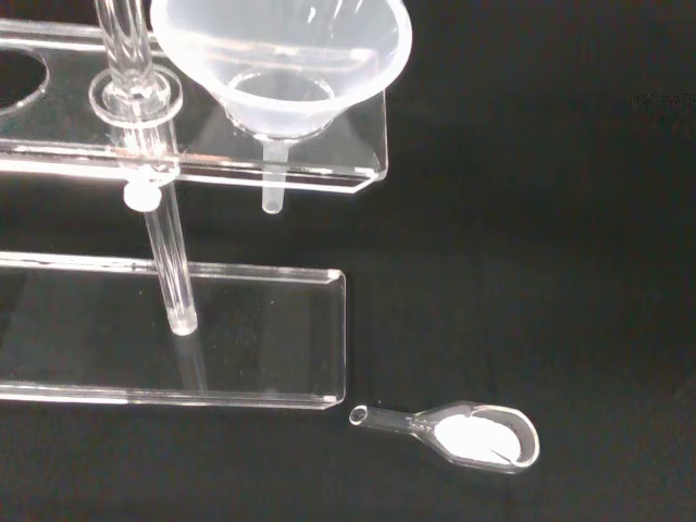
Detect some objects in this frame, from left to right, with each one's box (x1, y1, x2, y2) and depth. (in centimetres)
- clear acrylic rack: [0, 0, 412, 410], 22.1 cm
- white plastic funnel: [151, 0, 412, 144], 27.0 cm
- glass weighing scoop: [349, 401, 539, 474], 38.6 cm
- white powder: [434, 414, 521, 464], 38.5 cm

